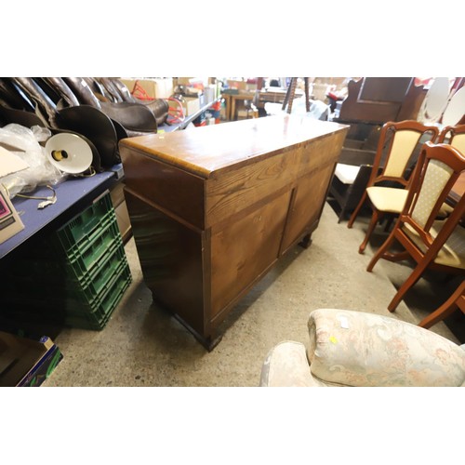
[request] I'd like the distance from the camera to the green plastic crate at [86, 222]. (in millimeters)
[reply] Approximately 1365 mm.
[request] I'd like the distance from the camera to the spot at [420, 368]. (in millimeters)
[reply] Approximately 908 mm.
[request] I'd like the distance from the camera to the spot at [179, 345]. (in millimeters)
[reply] Approximately 1562 mm.
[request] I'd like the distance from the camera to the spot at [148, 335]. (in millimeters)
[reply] Approximately 1600 mm.
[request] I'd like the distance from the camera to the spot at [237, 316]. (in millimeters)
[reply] Approximately 1748 mm.
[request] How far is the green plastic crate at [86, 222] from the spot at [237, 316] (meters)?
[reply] Approximately 1.043 m.
